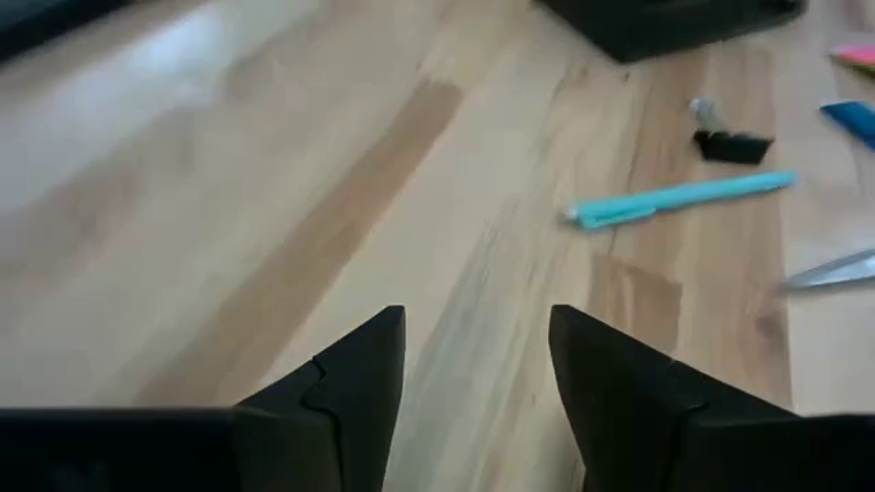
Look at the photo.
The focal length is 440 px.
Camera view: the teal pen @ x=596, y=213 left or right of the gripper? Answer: Right, judging by the image.
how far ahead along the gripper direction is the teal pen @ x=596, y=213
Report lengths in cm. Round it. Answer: 10 cm more.
